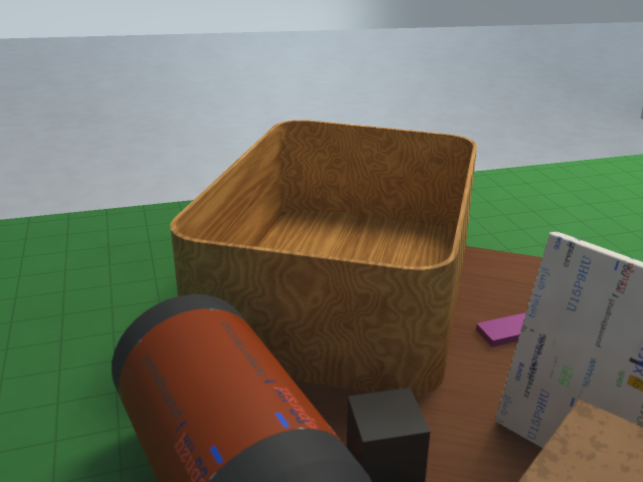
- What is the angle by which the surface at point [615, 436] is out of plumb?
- 90 deg
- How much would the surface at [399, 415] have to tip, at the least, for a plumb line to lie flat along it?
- 90 deg
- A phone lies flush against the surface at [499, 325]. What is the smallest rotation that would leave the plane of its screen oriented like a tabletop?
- 0 deg
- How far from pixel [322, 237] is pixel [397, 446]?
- 0.255 m
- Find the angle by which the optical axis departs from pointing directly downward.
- 63 deg
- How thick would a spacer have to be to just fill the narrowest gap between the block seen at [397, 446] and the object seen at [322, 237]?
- 0.030 m
